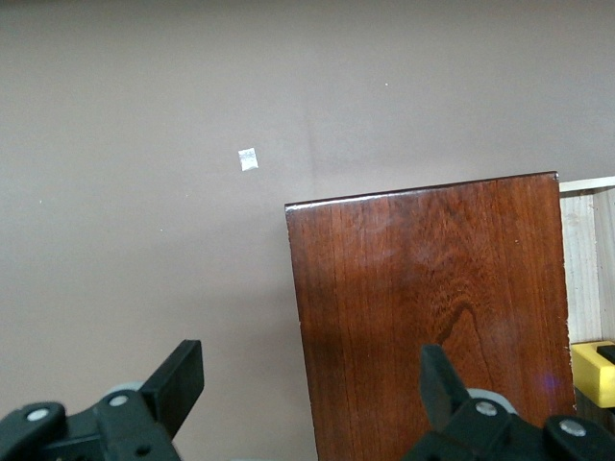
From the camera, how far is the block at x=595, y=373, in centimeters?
About 41.0cm from the camera.
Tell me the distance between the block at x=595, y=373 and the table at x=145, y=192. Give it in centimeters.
About 61.9cm, straight-line.
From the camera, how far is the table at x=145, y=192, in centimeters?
It's 55.2cm away.
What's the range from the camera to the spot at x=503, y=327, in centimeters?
Around 35.2cm.
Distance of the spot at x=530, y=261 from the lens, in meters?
0.348m from the camera.
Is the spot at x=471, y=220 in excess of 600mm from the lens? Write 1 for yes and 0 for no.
0
